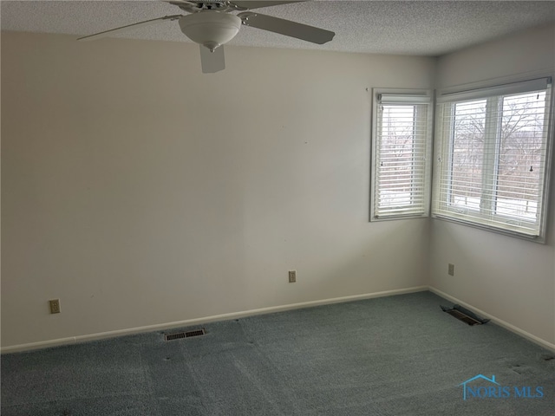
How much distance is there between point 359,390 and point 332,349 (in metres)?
0.53

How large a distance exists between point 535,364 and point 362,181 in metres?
1.94

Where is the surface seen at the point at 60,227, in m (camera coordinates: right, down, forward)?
(-1.62, 0.15, 3.08)

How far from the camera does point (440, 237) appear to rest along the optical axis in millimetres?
4066

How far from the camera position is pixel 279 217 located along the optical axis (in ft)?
12.0

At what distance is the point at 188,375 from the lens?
273 centimetres

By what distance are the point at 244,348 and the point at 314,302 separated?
100cm

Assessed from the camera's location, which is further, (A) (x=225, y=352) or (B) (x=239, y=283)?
(B) (x=239, y=283)

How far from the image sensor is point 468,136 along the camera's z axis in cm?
363

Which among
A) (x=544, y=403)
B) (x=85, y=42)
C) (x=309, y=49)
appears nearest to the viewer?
(x=544, y=403)

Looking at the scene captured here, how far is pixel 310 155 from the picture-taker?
3.65 meters

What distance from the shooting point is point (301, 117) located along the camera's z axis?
11.7 feet

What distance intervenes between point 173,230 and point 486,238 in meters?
2.63

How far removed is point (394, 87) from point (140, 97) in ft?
7.40

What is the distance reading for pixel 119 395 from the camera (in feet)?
8.32

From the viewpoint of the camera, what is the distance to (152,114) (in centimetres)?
318

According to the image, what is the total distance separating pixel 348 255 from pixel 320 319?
69cm

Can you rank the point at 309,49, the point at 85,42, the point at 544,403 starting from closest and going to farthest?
the point at 544,403 → the point at 85,42 → the point at 309,49

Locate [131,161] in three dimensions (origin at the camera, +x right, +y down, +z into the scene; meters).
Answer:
(-1.12, -0.36, 3.17)

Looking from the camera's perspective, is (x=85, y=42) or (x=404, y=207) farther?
(x=404, y=207)

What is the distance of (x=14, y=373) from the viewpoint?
2779mm

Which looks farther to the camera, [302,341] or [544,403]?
[302,341]

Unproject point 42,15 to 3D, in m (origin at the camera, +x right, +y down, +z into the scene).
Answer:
(-1.40, -1.15, 2.46)
